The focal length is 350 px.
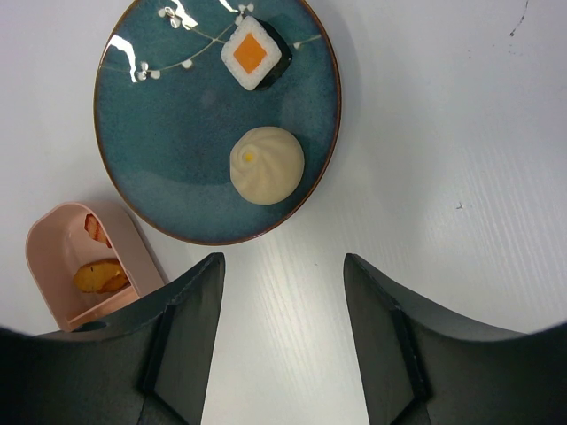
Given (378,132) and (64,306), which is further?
(64,306)

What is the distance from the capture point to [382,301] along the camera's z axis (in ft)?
0.302

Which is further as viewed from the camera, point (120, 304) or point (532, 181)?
point (120, 304)

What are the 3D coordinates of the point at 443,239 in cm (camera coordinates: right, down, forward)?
(11.8, 1.7, 26.0)

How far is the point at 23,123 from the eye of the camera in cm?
36.0

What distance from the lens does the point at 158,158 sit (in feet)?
1.005

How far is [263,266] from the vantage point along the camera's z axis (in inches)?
11.93

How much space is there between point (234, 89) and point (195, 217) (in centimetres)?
11.1

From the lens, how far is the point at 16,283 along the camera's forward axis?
1.280 feet

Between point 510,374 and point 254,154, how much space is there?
8.40 inches

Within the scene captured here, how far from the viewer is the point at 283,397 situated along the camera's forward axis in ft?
1.024

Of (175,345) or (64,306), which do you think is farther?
(64,306)

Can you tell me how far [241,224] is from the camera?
27.9 centimetres

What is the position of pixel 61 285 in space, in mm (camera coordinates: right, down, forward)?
(-223, 69, 340)

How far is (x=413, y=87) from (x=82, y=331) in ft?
0.842

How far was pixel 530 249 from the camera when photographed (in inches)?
9.62

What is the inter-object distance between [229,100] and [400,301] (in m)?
0.242

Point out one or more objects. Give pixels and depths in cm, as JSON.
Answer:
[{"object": "plate", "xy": [159, 115], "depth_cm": 30.3}, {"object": "beige bun", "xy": [267, 165], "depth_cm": 24.1}, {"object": "orange-topped cube", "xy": [254, 53], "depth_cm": 24.9}]
